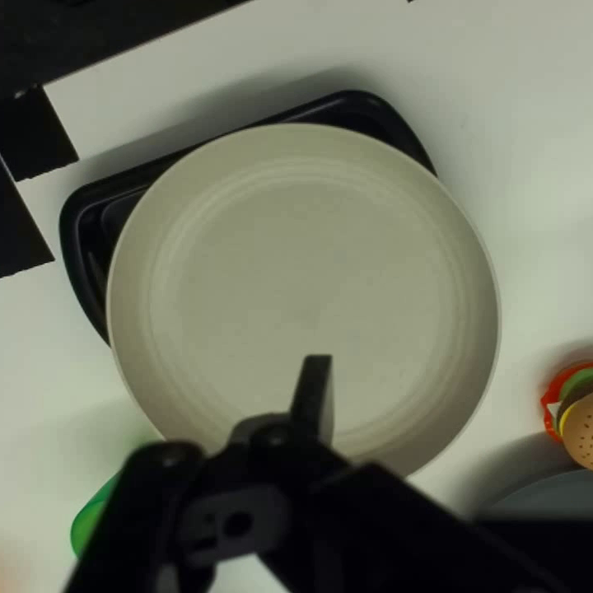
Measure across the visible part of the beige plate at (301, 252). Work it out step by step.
Actual size ≈ 24.7 cm
Edges: (110, 272), (499, 314)
Apparent size = sqrt((499 - 110)^2 + (314 - 272)^2) = 391 px
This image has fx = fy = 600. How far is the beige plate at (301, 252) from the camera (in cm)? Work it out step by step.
Distance from the camera = focal length * actual size / apparent size = 600 * 24.7 / 391 = 37.9 cm
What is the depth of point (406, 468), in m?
0.410
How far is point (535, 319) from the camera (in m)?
0.444
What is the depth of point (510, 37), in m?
0.374
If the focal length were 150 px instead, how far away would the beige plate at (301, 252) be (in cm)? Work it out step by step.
Distance from the camera = focal length * actual size / apparent size = 150 * 24.7 / 391 = 9.5 cm
